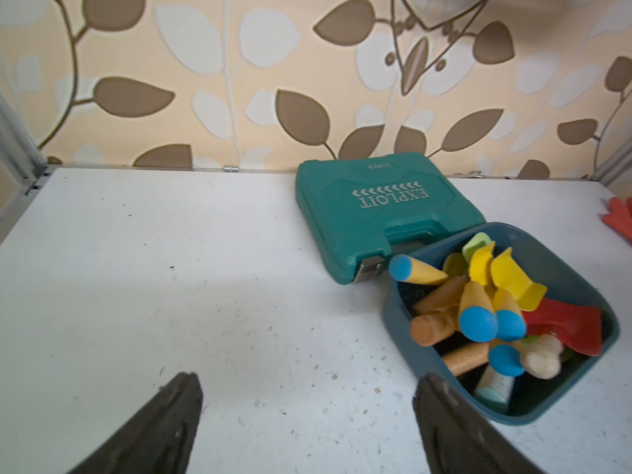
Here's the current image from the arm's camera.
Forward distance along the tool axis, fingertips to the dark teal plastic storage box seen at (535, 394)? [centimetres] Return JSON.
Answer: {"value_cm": 9}
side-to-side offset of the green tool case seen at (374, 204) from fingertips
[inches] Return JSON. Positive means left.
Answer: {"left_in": -4}
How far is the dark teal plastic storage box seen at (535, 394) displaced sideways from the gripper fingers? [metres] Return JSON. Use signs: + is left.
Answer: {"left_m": -0.21}
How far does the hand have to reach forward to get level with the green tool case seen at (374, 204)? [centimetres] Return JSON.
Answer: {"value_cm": 29}
